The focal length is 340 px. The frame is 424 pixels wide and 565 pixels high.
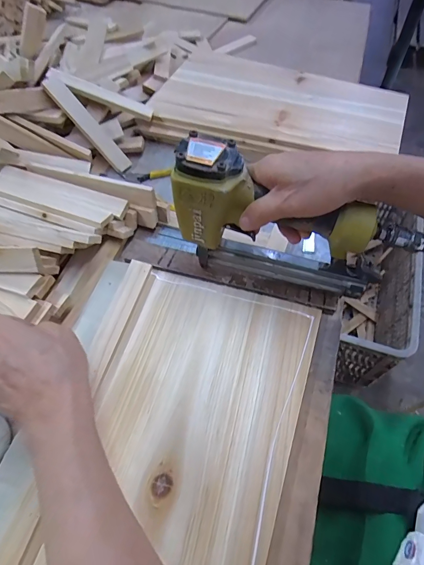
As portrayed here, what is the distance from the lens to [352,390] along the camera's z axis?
1.010 metres

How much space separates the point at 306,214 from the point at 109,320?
0.835ft

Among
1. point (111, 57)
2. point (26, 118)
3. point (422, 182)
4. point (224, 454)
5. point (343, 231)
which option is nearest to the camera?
point (422, 182)

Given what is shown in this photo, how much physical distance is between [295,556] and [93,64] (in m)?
0.727

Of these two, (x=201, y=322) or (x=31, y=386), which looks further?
(x=201, y=322)

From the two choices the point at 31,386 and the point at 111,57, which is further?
the point at 111,57

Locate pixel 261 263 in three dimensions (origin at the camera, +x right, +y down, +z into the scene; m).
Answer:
(0.061, -0.023, 0.395)

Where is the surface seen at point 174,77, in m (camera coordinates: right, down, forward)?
(-0.067, -0.388, 0.634)

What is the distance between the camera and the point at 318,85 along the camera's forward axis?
592mm

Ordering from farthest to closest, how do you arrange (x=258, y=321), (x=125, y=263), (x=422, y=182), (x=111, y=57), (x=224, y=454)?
(x=111, y=57)
(x=125, y=263)
(x=258, y=321)
(x=224, y=454)
(x=422, y=182)

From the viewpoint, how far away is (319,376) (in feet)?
1.213

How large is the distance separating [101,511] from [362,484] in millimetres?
272

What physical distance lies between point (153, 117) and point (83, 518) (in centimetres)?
55.5

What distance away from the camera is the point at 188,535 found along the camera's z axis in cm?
30.0

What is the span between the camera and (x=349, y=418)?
425mm

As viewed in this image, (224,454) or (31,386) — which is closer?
(31,386)

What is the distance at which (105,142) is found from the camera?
0.554 meters

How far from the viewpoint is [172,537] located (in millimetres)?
298

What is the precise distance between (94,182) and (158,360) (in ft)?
0.862

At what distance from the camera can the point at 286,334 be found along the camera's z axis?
15.49 inches

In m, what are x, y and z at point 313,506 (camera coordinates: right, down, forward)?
(0.095, 0.204, 0.306)

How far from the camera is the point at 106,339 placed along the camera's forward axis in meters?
0.392

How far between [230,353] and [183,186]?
190mm
